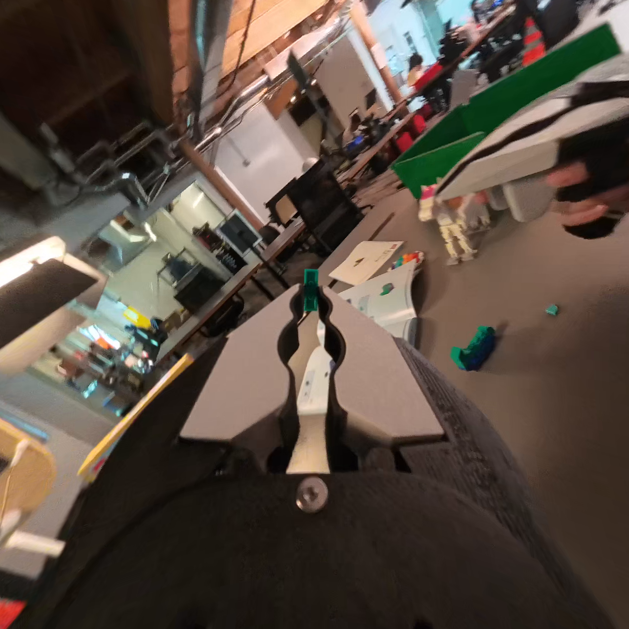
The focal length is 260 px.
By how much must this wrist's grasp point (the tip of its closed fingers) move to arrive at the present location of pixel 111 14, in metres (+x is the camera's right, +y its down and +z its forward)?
(-2.182, -3.206, 2.685)

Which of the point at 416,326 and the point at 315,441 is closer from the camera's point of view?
the point at 315,441

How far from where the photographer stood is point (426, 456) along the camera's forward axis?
0.060m

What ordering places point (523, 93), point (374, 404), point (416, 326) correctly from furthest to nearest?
point (523, 93)
point (416, 326)
point (374, 404)

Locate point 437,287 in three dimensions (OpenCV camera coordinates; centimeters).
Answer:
(16.8, -3.7, 36.0)

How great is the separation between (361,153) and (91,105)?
3523mm

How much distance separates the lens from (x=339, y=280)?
0.605 m

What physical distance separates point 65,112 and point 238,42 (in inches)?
112.19

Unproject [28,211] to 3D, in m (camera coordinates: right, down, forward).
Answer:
(-4.025, -1.451, 3.717)

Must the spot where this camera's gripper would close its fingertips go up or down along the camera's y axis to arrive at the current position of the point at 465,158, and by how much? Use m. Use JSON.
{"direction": "up", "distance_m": 0.096}

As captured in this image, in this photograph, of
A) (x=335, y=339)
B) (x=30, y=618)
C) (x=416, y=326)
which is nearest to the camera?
(x=30, y=618)

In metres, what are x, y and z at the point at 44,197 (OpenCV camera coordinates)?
(-3.844, -1.665, 3.751)

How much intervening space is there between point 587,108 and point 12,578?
2286mm

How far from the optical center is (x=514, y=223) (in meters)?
0.348

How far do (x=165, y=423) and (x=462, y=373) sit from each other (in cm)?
25.4

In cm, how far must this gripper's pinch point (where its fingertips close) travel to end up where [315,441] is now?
22.6

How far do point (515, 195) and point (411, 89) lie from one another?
648.8 centimetres

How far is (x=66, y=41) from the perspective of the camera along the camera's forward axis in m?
2.707

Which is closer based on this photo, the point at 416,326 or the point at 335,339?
the point at 335,339

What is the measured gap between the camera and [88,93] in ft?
9.807

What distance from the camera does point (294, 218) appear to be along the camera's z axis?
3.046 meters

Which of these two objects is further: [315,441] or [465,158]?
[315,441]

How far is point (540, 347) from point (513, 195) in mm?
124

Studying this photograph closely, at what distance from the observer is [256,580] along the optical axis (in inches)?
1.59

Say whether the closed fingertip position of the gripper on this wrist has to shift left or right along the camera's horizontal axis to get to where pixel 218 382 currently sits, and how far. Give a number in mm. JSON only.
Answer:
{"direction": "left", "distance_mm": 29}

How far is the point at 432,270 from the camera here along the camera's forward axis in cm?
39.5

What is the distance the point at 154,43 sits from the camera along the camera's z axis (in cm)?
283.6
